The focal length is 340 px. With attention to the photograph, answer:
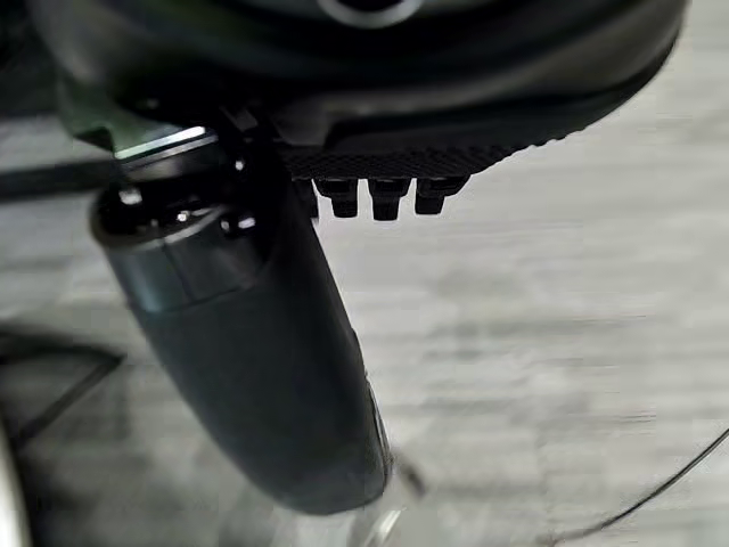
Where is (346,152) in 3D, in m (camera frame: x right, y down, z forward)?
(-0.003, -0.026, 0.068)

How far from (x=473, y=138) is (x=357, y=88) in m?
0.025

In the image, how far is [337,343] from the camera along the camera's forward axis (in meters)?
0.074

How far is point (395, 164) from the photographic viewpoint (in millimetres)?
76

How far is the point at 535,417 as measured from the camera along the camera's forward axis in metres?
0.587

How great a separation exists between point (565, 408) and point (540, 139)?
657mm

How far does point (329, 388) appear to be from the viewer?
75mm

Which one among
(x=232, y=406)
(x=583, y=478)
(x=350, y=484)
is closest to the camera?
(x=232, y=406)

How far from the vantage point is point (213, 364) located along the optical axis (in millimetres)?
61

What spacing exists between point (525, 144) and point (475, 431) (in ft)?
1.990

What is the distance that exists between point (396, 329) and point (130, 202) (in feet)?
2.001

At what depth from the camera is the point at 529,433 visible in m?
0.579

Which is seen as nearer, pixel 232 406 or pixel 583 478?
pixel 232 406

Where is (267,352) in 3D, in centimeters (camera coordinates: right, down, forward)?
(-1.8, 1.2, 6.3)

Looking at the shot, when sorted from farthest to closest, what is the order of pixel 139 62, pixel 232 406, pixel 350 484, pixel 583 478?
pixel 583 478
pixel 350 484
pixel 232 406
pixel 139 62

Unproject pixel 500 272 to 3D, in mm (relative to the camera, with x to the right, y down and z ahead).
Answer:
(269, -24, 674)

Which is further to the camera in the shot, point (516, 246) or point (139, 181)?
point (516, 246)

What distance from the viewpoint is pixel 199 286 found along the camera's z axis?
5.4 centimetres

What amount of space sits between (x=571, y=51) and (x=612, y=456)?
0.715 metres

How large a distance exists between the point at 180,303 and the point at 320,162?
0.039m

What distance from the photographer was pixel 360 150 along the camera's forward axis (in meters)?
0.068

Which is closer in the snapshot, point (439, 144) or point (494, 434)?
point (439, 144)

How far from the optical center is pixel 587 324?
63.6 cm
